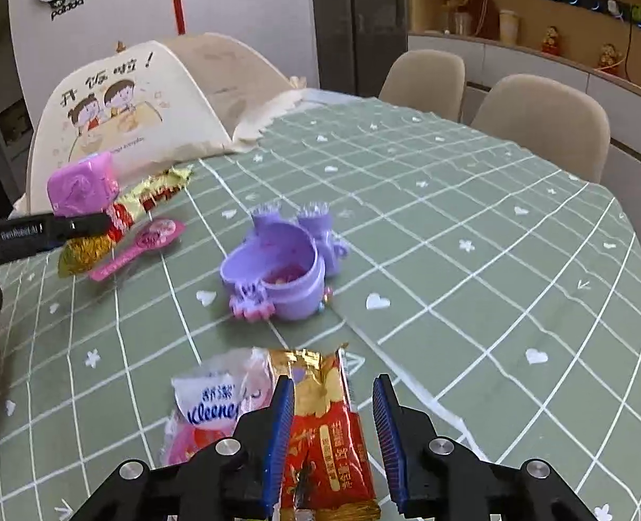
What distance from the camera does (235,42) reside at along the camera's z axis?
0.618 m

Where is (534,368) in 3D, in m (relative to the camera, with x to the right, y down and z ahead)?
(0.125, 0.059, 0.153)

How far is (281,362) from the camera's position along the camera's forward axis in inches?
5.47

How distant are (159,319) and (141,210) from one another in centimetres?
10.2

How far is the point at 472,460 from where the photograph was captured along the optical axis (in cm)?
6.2

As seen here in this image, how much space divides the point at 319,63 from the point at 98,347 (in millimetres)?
2183

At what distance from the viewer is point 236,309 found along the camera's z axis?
17.3 centimetres

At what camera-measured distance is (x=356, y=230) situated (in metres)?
0.268

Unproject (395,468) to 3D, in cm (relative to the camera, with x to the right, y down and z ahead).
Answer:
(1.9, 5.2, 6.8)

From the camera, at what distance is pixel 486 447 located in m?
0.123

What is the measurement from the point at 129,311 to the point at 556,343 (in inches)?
11.92

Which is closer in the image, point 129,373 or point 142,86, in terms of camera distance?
point 129,373

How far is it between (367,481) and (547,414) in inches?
4.36

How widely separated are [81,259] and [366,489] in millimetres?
260

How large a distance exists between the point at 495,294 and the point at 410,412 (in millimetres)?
150

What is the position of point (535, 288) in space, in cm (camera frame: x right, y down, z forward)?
(15.7, 1.5, 20.1)

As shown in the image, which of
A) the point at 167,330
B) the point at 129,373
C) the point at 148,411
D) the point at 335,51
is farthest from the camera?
the point at 335,51

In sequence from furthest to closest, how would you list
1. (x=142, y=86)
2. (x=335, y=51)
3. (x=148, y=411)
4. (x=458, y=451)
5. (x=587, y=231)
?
(x=335, y=51) > (x=142, y=86) > (x=587, y=231) > (x=148, y=411) > (x=458, y=451)

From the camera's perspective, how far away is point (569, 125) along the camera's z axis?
0.575 meters

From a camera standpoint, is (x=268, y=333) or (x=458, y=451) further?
(x=268, y=333)

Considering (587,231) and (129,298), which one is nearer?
(129,298)

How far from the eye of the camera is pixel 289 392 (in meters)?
0.103

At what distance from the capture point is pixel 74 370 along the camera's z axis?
17.6 cm
